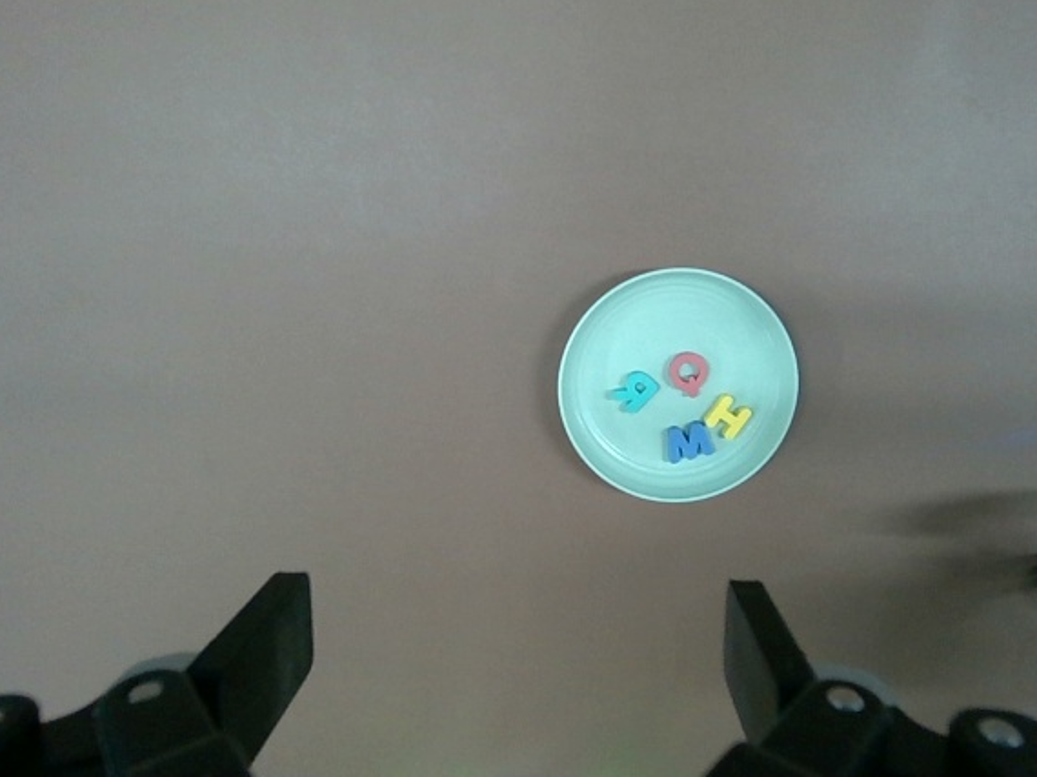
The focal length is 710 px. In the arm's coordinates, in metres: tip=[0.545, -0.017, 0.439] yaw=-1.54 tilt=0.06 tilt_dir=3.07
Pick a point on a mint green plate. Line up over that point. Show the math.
Mint green plate: pixel (661, 313)
Spot straight below the gripper: (555, 345)
Gap right in the picture ≈ 0.090 m
Gap up in the picture ≈ 0.025 m
Picture right, in the arm's axes = (cos(yaw), sin(yaw)) = (cos(-1.54), sin(-1.54)) = (0.031, -1.000)
Picture up, in the arm's axes = (-sin(yaw), cos(yaw)) = (1.000, 0.031)
Move = gap right × picture right + gap up × picture up = 0.090 × (0.031, -1.000) + 0.025 × (1.000, 0.031) = (0.028, -0.089) m
Target = tip + move = (0.545, -0.017) + (0.028, -0.089) = (0.573, -0.106) m
Distance to move = √(0.028² + (-0.089)²) = 0.093 m
Already lined up (within 0.02 m)? 0.093 ≥ 0.02, so no
